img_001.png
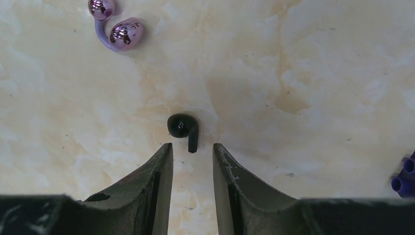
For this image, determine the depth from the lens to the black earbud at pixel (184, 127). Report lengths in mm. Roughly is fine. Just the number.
152
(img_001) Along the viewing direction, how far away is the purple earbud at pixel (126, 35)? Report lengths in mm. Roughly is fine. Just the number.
120
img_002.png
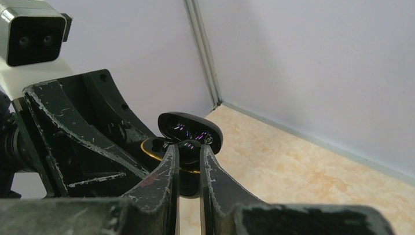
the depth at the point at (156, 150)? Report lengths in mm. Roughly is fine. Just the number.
165
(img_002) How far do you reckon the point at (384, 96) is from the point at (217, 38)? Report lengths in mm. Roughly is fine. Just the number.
472
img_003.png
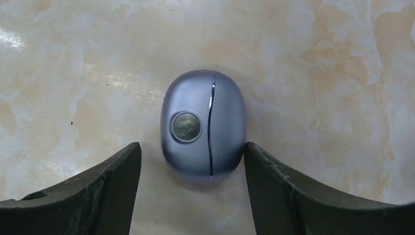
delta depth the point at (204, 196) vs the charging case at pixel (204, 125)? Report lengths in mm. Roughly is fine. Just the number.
27
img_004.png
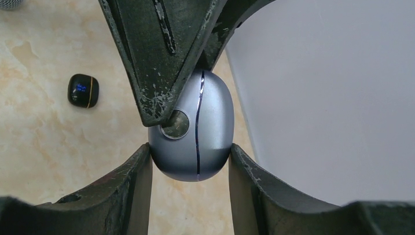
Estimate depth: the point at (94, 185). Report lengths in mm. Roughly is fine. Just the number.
85
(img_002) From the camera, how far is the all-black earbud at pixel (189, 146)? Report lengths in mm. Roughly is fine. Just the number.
146
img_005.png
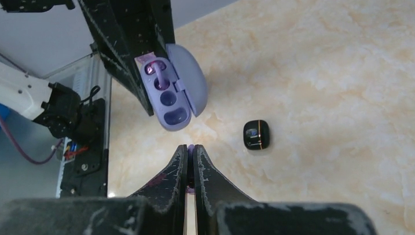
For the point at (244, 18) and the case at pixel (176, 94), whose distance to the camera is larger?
point at (244, 18)
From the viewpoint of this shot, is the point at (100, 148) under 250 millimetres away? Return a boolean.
False
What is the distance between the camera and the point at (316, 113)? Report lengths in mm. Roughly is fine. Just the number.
425
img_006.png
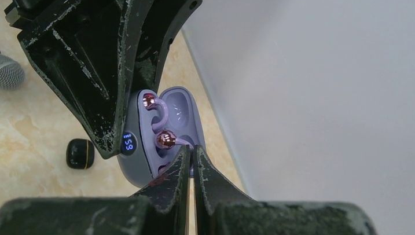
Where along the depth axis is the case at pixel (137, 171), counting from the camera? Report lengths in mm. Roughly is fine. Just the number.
151
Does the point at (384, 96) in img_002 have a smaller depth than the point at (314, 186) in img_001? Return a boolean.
False
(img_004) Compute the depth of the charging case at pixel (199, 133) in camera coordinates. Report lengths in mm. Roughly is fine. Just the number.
131
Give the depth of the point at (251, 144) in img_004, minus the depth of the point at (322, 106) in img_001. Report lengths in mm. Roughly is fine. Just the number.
503
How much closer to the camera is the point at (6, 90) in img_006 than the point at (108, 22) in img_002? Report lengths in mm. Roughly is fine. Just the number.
221
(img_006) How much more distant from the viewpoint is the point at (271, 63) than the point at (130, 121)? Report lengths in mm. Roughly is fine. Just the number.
485
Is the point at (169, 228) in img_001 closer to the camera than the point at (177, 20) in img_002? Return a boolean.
True
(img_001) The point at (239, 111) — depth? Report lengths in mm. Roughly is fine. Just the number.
153
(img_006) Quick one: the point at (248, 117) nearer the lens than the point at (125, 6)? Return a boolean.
False
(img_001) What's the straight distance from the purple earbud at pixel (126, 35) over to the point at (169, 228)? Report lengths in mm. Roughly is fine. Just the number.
171
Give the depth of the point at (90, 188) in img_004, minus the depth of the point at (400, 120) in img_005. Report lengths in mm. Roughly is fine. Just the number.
-294
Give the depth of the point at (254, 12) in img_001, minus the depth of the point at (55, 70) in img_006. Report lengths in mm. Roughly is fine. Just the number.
-21
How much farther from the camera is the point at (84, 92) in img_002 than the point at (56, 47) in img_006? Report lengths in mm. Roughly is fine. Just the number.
63
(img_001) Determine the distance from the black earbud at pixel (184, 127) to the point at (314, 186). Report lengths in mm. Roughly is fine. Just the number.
105
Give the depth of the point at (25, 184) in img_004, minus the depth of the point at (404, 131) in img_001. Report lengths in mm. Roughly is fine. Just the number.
161
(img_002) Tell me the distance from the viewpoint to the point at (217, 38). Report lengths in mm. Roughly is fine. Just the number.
780
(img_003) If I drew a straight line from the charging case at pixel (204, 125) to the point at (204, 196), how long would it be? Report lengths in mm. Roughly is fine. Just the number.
53
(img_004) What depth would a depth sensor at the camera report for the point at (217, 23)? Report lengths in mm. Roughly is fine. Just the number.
157
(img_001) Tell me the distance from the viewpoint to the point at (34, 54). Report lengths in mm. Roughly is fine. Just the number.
143
